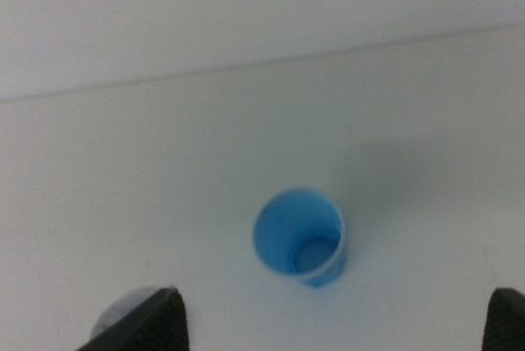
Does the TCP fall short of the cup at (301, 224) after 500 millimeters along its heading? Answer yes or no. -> No.
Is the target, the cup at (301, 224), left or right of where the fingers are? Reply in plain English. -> To grasp the cup at (301, 224), the jaws have to slide left.
